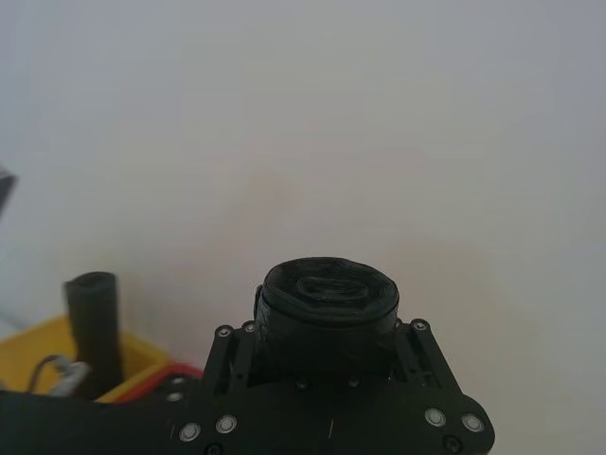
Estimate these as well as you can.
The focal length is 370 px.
Of the two, the surface at column 525, row 33 and the surface at column 37, row 211, the farther is the surface at column 37, row 211.
The distance from the camera to the surface at column 563, row 324 is 0.226 metres.
Seen from the camera, the surface at column 341, row 21 lies at a depth of 0.252 metres.
The vector from the surface at column 423, row 375 to the surface at column 37, row 211 has a length of 0.539 metres.
Out of the surface at column 48, row 256 and the surface at column 423, row 375, the one further from the camera is the surface at column 48, row 256.
Measured from the camera, the surface at column 533, row 80 is 0.209 metres away.
